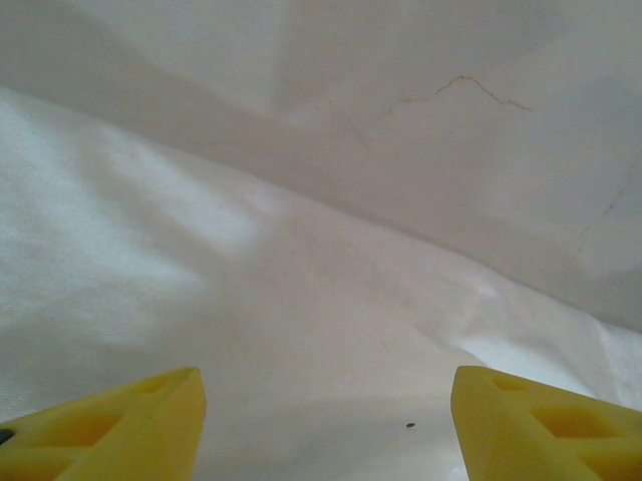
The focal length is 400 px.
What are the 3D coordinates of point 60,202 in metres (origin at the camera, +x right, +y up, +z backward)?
(-0.079, 0.011, -0.119)

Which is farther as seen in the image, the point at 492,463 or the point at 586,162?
the point at 586,162

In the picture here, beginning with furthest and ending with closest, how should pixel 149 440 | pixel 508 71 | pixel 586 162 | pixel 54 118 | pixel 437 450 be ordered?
1. pixel 586 162
2. pixel 508 71
3. pixel 437 450
4. pixel 54 118
5. pixel 149 440

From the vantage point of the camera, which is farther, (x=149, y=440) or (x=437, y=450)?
(x=437, y=450)

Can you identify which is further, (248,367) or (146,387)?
(248,367)

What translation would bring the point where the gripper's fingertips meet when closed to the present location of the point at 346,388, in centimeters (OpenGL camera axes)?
(0.9, -2.8, -7.4)

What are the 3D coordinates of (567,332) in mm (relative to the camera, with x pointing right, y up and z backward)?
(164, -62, -260)

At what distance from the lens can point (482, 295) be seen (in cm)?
21.8

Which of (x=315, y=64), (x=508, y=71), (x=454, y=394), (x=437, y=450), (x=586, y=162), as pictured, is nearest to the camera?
(x=454, y=394)

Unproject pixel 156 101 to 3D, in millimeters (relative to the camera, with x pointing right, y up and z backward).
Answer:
(-57, 48, -135)

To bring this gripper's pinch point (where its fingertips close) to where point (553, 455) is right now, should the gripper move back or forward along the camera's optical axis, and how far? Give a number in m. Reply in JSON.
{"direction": "back", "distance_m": 0.037}

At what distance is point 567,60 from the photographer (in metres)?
0.284

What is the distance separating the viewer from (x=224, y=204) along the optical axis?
0.145 meters

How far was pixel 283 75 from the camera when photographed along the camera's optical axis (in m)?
0.161

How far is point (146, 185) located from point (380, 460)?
0.151 m

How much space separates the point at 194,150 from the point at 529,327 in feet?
0.707

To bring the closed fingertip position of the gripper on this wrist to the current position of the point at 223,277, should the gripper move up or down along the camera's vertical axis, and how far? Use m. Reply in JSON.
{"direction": "up", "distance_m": 0.021}

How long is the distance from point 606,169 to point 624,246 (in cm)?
6.4

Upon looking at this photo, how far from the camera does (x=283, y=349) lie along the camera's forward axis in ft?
0.506

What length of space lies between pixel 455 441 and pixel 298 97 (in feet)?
0.602

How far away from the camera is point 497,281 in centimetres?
22.5

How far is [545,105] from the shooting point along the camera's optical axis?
264 millimetres

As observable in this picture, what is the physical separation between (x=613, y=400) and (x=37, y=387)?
1.118ft

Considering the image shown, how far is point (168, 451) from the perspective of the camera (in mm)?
76

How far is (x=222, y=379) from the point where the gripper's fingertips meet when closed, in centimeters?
6.2

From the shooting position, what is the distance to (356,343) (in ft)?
0.565
